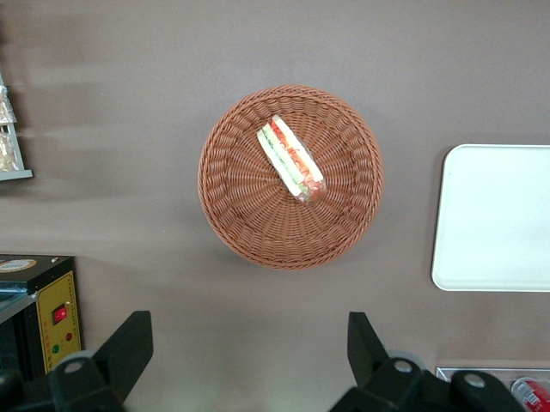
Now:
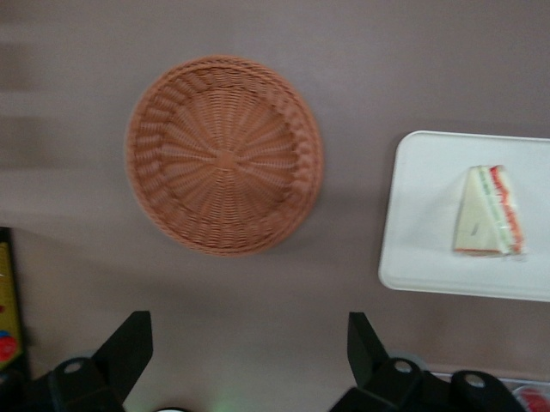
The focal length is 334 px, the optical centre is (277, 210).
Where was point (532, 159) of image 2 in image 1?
out of view
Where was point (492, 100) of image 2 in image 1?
[527, 114]
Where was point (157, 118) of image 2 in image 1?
[226, 144]
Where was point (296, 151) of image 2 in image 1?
[355, 168]
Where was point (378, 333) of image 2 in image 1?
[432, 334]
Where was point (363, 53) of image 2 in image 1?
[411, 77]
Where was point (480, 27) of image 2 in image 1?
[514, 50]
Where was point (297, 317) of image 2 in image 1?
hidden
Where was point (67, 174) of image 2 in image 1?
[132, 201]
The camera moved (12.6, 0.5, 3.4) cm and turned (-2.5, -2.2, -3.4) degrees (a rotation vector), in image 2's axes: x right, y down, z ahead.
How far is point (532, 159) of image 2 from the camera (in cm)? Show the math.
Same point in image 1: out of view, so can't triangulate
Depth by eye ~ 51.3 cm
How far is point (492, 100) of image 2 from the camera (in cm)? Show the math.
Same point in image 1: (527, 114)
Lens distortion: small
Without the rotation = (527, 114) rotated by (2.5, 2.2, 3.4) degrees = (557, 111)
Disparity in x = 557 - 492 = 65 px
Pixels from centre = 557 - 277 = 280 px
Depth = (focal length * move right - pixels from centre * move ahead) / disparity = (334 * 12.6 - 280 * 3.4) / 65 = (4208.4 - 952) / 65 = 3256.4 / 65 = 50.1 cm
